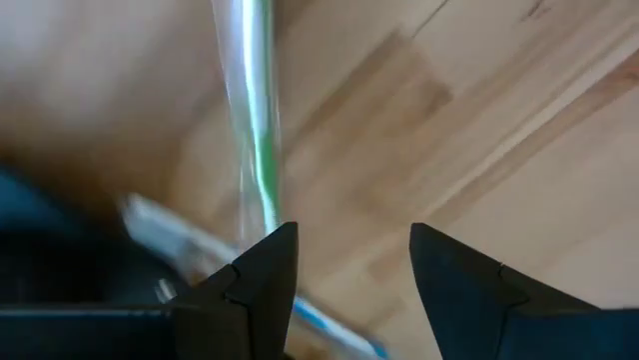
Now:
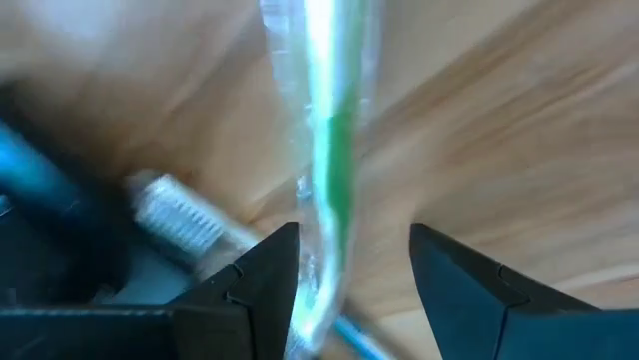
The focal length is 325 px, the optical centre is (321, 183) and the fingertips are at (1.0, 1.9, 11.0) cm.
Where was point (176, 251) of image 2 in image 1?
[157, 255]
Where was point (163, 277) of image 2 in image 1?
[145, 276]
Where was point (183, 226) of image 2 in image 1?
[160, 234]
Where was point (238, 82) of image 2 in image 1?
[199, 121]
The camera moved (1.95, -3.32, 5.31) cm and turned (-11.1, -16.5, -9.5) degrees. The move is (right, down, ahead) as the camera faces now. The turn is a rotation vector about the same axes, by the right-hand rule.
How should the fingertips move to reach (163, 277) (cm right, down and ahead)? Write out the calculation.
In image 1: (145, 276)
Lens distortion: small
With the camera's turn undone = (145, 276) rotated by (11.1, 16.5, 9.5) degrees = (249, 186)
Parallax in y = 186 - 277 = -91 px
Pixels from centre = 186 - 183 = 3 px
Depth = (focal length × move down - pixels from centre × move ahead) / parallax = (325 × (-3.32) - 3 × 5.31) / (-91) = (-1079 - 15.93) / (-91) = -1094.93 / (-91) = 12.0 cm
Right of the camera = (x - centre x) × depth / focal length = (163 - 321) × 12.0 / 325 = -5.8 cm
Down from the camera = (y - centre y) × depth / focal length = (277 - 183) × 12.0 / 325 = 3.5 cm
From the fingertips = (right, down, depth) - fingertips = (-5.8, 3.5, 12.0) - (1.0, 1.9, 11.0) = (-6.8, 1.6, 1.0) cm
Would the fingertips close on that exact spot? no
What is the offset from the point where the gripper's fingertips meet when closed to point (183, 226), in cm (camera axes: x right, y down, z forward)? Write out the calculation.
In image 1: (160, 234)
Lens distortion: small
With the camera's turn undone = (160, 234) rotated by (11.1, 16.5, 9.5) degrees = (264, 151)
Parallax in x = 264 - 183 = 81 px
Pixels from centre = 264 - 321 = -57 px
Depth = (focal length × move right - pixels from centre × move ahead) / parallax = (325 × 1.95 - (-57) × 5.31) / 81 = (633.75 - (-302.67)) / 81 = 936.42 / 81 = 11.6 cm
Right of the camera = (x - centre x) × depth / focal length = (183 - 321) × 11.6 / 325 = -4.9 cm
Down from the camera = (y - centre y) × depth / focal length = (226 - 183) × 11.6 / 325 = 1.5 cm
From the fingertips = (right, down, depth) - fingertips = (-4.9, 1.5, 11.6) - (1.0, 1.9, 11.0) = (-5.9, -0.4, 0.6) cm
Would the fingertips close on that exact spot? no
